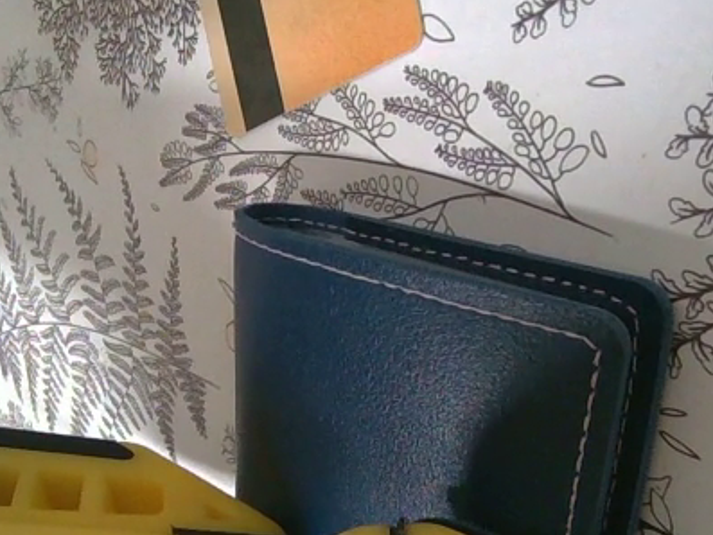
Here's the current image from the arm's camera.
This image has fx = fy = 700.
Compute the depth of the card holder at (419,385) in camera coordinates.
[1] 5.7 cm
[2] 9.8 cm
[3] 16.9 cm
[2] 9.8 cm
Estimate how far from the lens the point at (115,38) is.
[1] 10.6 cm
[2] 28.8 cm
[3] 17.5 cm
[3] 17.5 cm
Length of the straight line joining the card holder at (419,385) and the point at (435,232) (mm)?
26 mm.
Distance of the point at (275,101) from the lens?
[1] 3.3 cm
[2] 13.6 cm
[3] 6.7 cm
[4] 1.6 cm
[2] 13.6 cm
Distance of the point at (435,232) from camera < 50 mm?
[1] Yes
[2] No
[2] No
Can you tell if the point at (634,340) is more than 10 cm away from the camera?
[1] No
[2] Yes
[1] No
